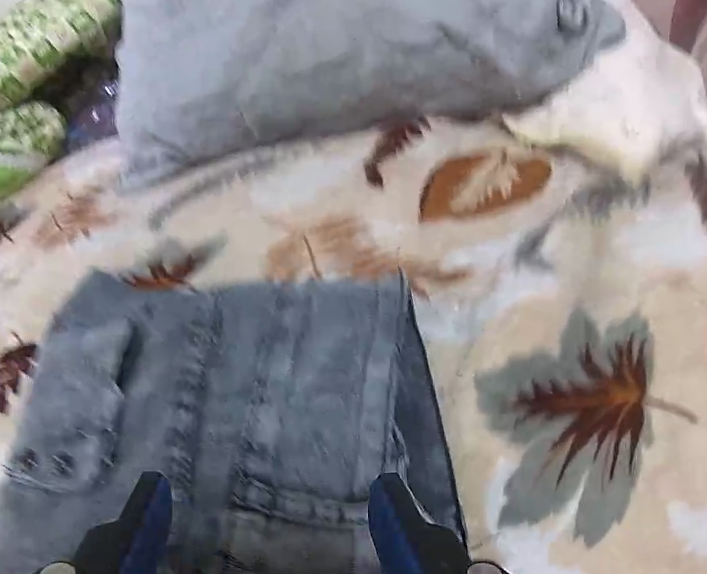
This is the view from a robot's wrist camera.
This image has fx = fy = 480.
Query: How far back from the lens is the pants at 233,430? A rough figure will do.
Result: 21cm.
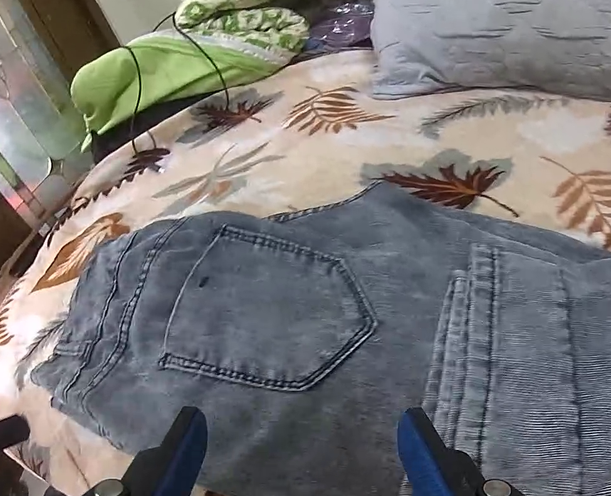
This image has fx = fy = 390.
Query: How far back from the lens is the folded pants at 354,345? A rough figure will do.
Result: 22cm.
